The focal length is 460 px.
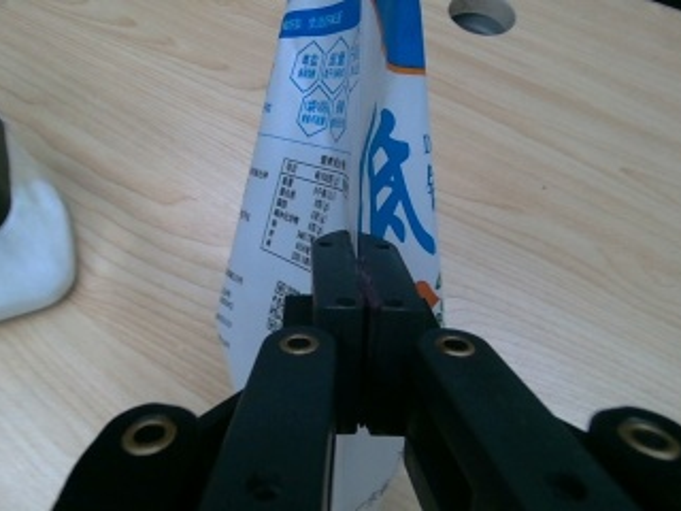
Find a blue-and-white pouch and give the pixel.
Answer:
(330, 160)

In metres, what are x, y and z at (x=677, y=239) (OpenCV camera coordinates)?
(0.185, -0.009, 0.265)

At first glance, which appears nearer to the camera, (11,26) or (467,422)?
(467,422)

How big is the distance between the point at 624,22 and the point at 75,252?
0.402 m

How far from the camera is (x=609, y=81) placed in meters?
0.319

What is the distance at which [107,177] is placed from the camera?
262 millimetres

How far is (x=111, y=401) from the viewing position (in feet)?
0.675

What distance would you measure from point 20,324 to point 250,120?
0.564ft

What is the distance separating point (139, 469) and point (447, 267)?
0.214 metres

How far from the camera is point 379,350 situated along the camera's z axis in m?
0.081

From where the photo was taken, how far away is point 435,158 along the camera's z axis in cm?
28.2

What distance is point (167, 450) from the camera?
0.180 ft

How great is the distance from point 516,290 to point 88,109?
279mm

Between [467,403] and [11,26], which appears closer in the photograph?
[467,403]

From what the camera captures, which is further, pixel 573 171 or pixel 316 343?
pixel 573 171

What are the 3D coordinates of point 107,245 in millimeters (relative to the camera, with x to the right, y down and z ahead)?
(-126, -5, 242)

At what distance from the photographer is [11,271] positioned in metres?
0.206

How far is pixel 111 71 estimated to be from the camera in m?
0.301
